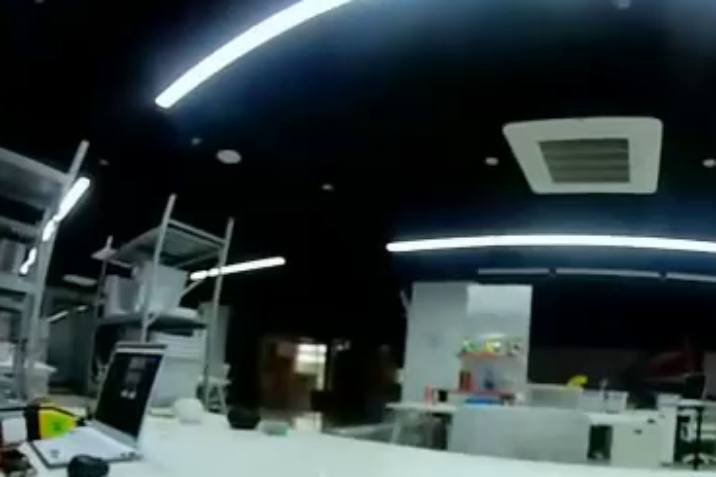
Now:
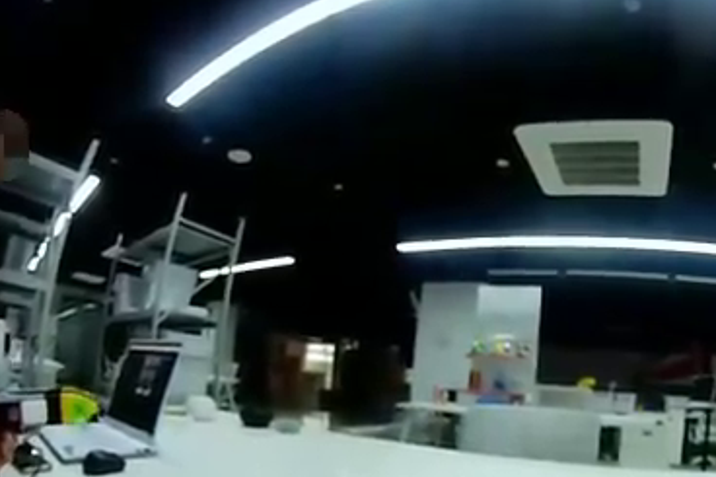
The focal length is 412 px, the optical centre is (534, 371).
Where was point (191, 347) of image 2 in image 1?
[179, 349]
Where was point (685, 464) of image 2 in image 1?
[677, 462]
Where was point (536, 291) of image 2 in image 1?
[526, 289]
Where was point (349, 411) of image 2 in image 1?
[341, 412]
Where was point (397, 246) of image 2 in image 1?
[387, 246]
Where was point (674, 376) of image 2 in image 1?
[665, 374]
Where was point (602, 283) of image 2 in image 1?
[592, 281]
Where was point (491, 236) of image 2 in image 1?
[481, 235]
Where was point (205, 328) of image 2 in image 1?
[195, 329]
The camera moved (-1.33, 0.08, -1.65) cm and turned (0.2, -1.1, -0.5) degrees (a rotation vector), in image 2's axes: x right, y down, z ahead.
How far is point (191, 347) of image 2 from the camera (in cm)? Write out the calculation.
Same point in image 1: (179, 349)
Lens distortion: too large to triangulate
Depth ≈ 201.9 cm
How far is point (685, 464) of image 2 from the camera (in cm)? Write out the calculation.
Same point in image 1: (677, 462)
Lens distortion: too large to triangulate
Depth ≈ 513.9 cm
